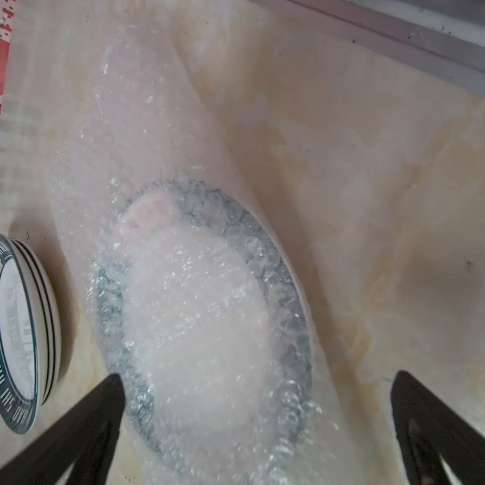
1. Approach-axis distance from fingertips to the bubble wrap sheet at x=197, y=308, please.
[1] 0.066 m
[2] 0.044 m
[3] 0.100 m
1
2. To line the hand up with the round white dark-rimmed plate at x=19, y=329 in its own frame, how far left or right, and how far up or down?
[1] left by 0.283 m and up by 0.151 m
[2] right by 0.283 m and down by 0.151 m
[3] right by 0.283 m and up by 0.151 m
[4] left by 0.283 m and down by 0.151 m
4
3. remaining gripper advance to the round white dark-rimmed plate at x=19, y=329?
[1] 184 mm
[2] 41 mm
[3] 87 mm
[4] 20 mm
1
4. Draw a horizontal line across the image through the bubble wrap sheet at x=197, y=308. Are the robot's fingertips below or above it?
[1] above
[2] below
2
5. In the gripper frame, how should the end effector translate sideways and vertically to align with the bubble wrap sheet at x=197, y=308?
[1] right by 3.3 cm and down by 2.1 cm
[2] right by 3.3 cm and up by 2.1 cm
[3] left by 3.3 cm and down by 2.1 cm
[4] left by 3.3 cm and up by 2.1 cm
3
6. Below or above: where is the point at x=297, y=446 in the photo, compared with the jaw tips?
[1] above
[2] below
2
